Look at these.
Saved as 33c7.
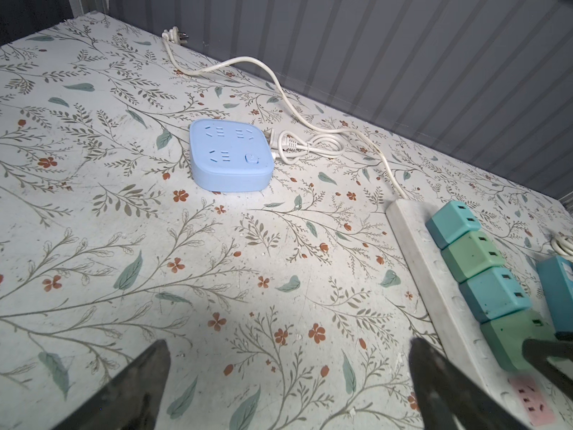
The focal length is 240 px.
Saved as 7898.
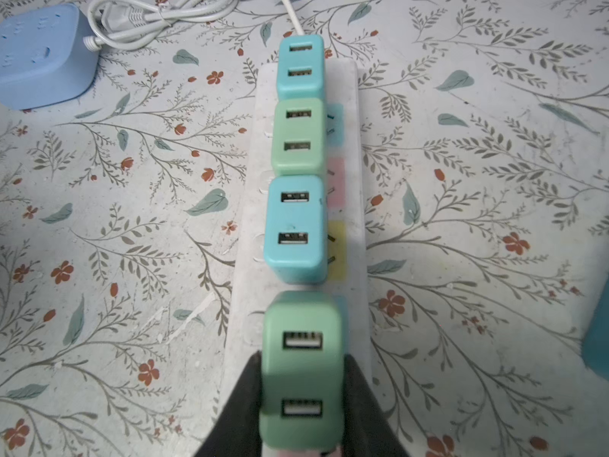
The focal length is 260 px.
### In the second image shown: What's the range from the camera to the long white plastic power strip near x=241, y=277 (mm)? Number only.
151

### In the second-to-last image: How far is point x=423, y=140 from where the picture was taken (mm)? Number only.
590

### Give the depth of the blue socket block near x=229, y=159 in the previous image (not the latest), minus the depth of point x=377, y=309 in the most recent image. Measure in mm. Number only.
118

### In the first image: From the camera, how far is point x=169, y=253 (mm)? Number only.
231

